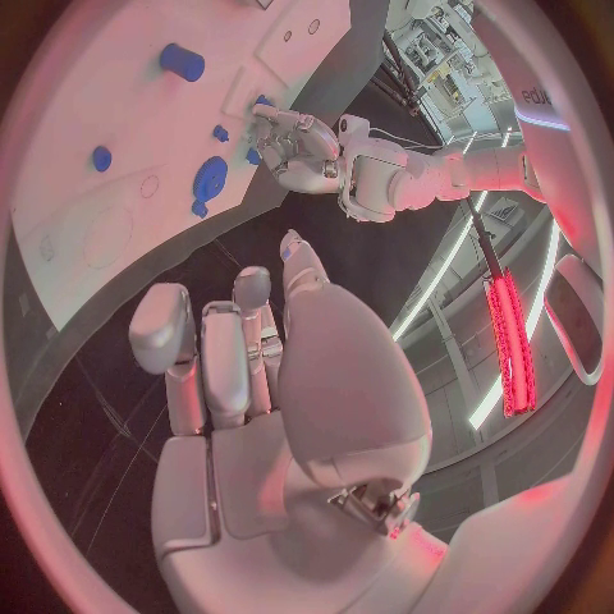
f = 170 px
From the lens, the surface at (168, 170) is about 136 millimeters away.
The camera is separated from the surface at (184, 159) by 147 millimeters.
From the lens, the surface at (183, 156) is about 143 millimeters away.
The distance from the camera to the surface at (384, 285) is 1184 millimeters.
